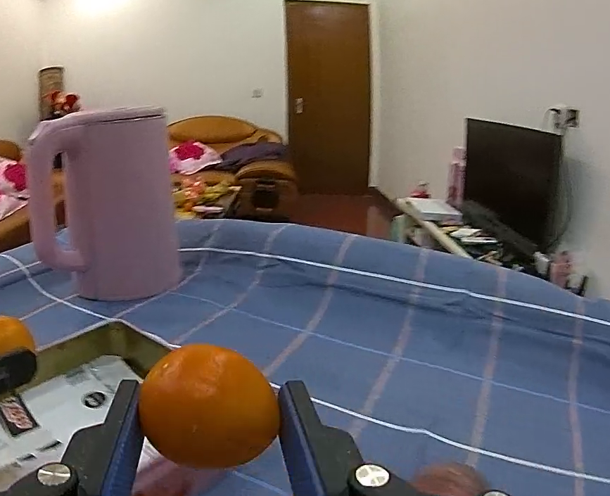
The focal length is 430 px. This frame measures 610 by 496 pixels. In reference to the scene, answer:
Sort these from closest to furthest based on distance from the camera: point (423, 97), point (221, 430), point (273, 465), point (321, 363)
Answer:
point (221, 430)
point (273, 465)
point (321, 363)
point (423, 97)

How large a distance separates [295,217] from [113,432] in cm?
352.7

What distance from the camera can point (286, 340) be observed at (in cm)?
39.5

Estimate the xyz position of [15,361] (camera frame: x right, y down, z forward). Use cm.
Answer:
(-13.1, 5.2, 16.0)

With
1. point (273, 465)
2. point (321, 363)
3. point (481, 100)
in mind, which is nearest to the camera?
point (273, 465)

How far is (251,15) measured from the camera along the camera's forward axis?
3.93m

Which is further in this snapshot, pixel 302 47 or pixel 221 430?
pixel 302 47

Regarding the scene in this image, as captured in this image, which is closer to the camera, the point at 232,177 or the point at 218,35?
the point at 232,177

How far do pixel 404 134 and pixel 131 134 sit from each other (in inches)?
136.40

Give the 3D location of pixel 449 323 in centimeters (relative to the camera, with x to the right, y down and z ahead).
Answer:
(14.3, 7.0, 40.1)

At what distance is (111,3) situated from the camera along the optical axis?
369.9 centimetres

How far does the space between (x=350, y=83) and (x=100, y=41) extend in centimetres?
264.2

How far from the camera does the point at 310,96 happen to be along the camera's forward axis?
13.937 feet

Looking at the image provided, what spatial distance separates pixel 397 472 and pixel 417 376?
113 mm

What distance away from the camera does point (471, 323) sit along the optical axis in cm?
39.5

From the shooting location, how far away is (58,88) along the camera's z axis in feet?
12.56

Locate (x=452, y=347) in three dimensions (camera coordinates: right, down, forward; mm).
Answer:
(142, 89, 384)

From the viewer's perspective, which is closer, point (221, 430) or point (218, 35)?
point (221, 430)

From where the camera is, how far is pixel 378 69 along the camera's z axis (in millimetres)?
4227

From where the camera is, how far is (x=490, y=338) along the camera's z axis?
382 mm

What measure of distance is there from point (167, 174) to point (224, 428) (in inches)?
16.55

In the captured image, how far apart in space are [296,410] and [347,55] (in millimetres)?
4566

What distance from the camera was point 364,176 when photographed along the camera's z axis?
14.942 ft
